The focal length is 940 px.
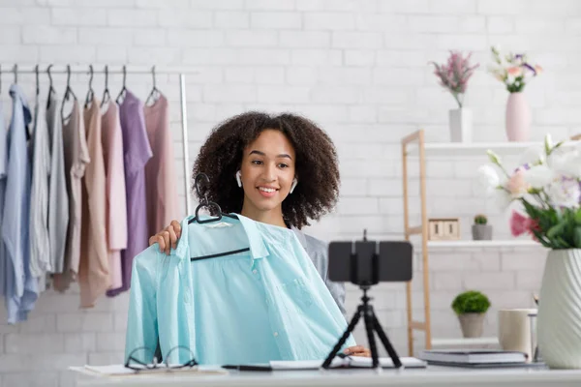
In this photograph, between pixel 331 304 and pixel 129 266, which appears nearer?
pixel 331 304

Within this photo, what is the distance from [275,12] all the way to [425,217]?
130 cm

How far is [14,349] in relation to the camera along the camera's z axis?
4.45 metres

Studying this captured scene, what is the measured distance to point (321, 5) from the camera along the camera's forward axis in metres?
4.80

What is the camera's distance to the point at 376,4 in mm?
4828

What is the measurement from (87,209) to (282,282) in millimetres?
1995

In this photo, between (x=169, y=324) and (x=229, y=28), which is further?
(x=229, y=28)

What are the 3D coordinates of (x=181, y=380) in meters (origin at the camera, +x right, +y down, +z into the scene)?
(-0.18, 0.31, 1.58)

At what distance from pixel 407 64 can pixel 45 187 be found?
192 cm

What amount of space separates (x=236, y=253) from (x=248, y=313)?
0.54 ft

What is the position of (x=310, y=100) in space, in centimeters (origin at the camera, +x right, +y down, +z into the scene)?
(10, -47, 474)

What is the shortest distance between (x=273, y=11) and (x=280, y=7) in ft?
0.13

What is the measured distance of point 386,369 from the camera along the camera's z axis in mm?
1755

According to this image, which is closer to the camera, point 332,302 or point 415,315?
point 332,302

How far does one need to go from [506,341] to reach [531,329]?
0.24ft

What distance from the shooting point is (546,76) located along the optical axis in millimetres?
4930

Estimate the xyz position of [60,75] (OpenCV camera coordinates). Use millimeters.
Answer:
(-1109, -567, 4551)

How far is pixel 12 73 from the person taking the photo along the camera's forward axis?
173 inches

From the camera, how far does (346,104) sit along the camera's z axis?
4762 millimetres

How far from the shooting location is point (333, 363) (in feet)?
5.82

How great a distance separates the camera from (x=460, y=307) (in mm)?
4457
